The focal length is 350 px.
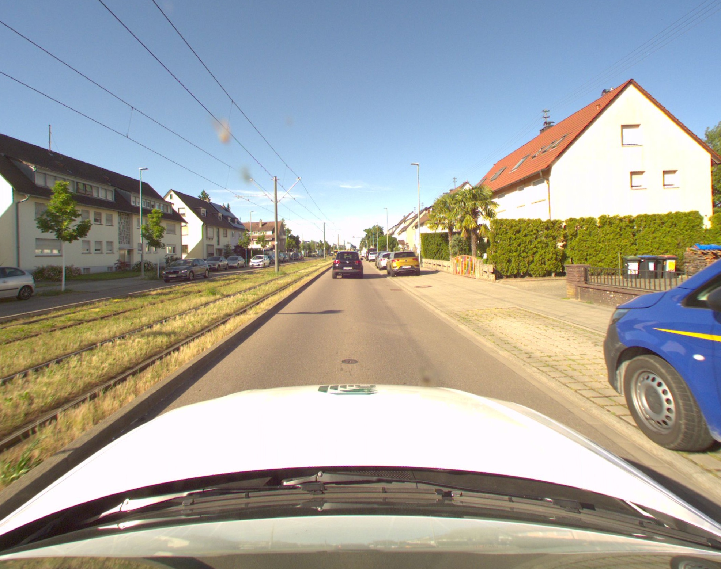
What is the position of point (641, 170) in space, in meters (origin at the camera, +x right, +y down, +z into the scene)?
(15.96, -6.51, 20.57)

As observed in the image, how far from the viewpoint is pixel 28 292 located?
14.0 meters

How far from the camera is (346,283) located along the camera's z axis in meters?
17.8

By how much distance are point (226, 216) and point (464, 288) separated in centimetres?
6105

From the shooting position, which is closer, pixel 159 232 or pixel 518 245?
pixel 518 245

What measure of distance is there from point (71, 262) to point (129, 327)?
28.1 metres

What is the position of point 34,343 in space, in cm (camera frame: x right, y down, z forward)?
(-566, 101, 598)

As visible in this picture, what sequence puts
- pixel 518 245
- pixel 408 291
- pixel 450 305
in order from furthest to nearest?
pixel 518 245 → pixel 408 291 → pixel 450 305

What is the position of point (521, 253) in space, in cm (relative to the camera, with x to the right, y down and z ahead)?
(691, -136, 1560)

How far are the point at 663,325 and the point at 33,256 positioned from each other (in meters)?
33.9

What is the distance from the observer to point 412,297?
1244cm

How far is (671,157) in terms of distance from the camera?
2055 centimetres

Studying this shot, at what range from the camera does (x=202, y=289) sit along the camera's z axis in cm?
1461

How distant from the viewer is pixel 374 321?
26.5 ft

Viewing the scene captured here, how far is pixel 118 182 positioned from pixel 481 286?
41729 millimetres

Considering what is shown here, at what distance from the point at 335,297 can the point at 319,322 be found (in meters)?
4.39

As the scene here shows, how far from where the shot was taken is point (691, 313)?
8.43 feet

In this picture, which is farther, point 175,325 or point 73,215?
point 73,215

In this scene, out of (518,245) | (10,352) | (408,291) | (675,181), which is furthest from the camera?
(675,181)

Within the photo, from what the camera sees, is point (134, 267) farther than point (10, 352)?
Yes

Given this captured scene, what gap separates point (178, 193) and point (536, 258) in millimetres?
54898

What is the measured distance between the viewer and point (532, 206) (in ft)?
76.6

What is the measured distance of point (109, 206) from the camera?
31496 mm
